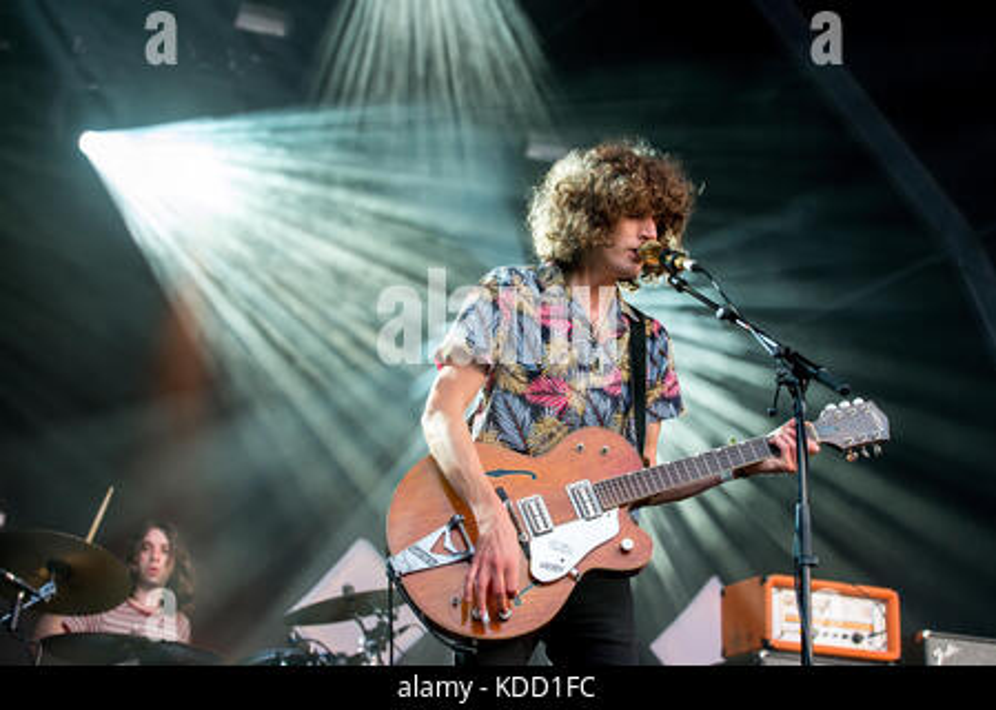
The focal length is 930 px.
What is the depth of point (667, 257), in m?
2.963
